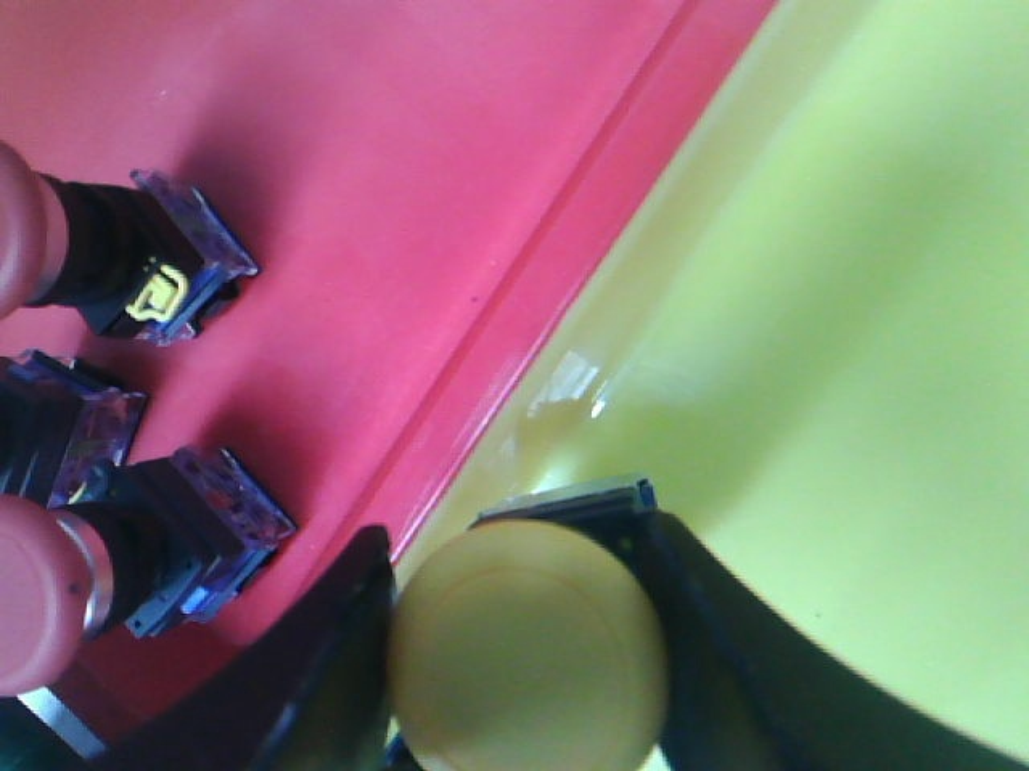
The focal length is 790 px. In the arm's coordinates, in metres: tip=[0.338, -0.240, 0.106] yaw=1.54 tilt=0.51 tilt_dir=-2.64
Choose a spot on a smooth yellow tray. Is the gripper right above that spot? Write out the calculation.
Smooth yellow tray: pixel (795, 346)
Where the gripper would land: (530, 584)
Gap right in the image ≈ 0.043 m
Gap up in the image ≈ 0.040 m
Image right, in the arm's axes = (cos(yaw), sin(yaw)) = (cos(1.54), sin(1.54)) = (0.031, 1.000)
Image up, in the arm's axes = (-sin(yaw), cos(yaw)) = (-1.000, 0.031)
Move = gap right · image right + gap up · image up = 0.043 · (0.031, 1.000) + 0.040 · (-1.000, 0.031) = (-0.039, 0.044) m
New position = tip + move = (0.338, -0.240) + (-0.039, 0.044) = (0.299, -0.196) m
Length of the move = √((-0.039)² + 0.044²) = 0.059 m
Lined up (within 0.02 m)? 0.059 ≥ 0.02, so no
